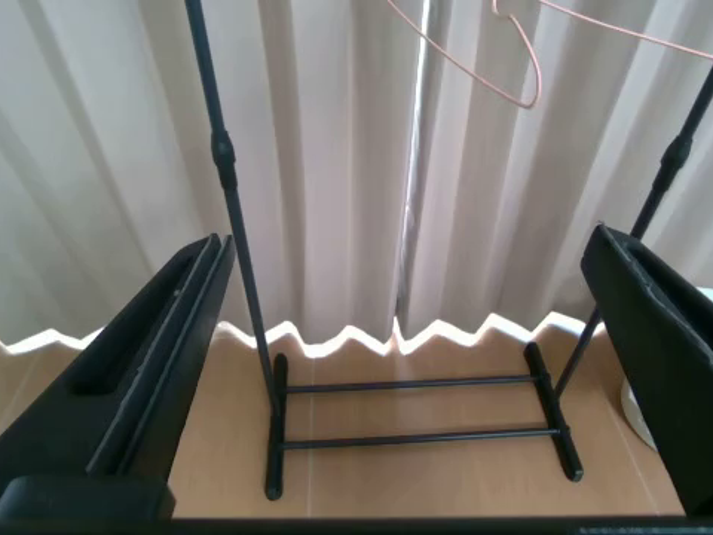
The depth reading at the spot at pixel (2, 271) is 132 cm.
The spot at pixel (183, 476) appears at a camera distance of 125 cm.
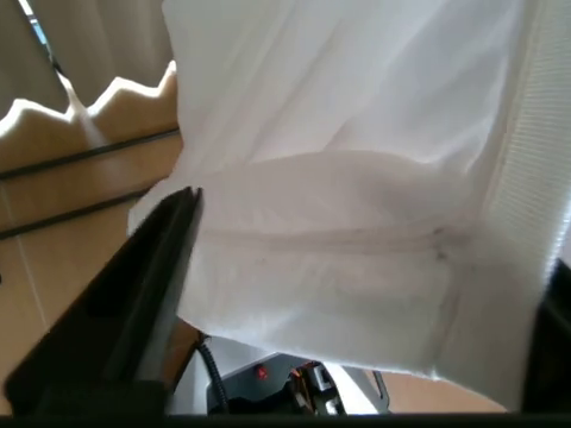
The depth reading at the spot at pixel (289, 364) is 97 cm.
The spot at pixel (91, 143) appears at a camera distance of 122 cm.
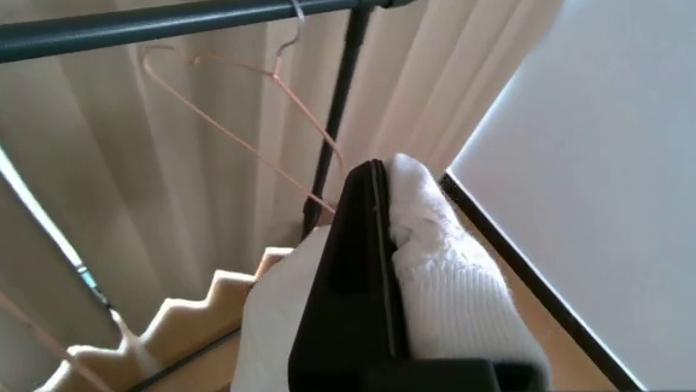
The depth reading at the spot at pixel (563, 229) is 149 cm.
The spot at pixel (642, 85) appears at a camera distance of 111 cm.
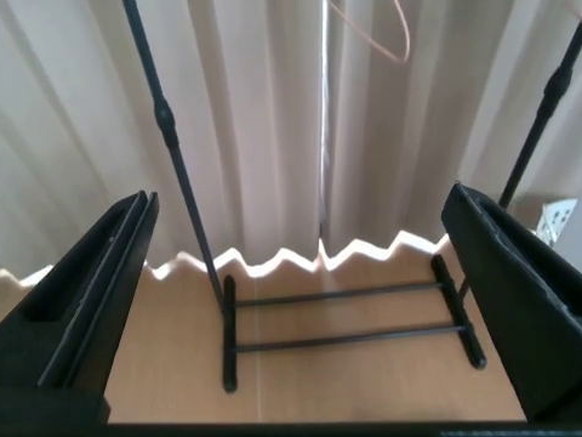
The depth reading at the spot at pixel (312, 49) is 91 cm.
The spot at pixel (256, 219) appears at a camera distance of 132 cm.
